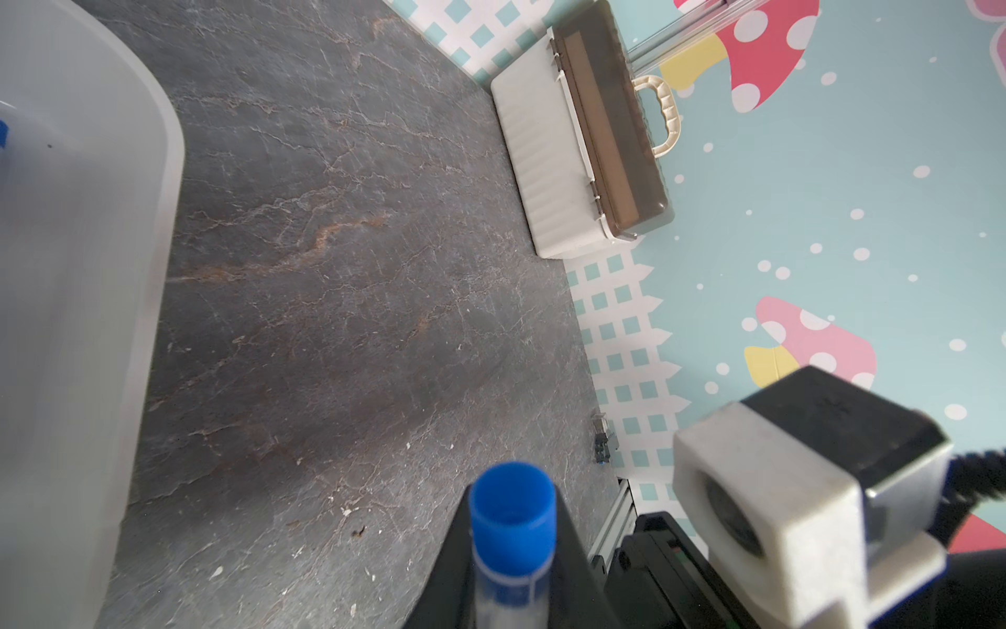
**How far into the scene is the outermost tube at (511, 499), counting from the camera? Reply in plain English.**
The depth of the outermost tube at (511, 499) is 7 centimeters.

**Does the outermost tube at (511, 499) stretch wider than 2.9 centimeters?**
nope

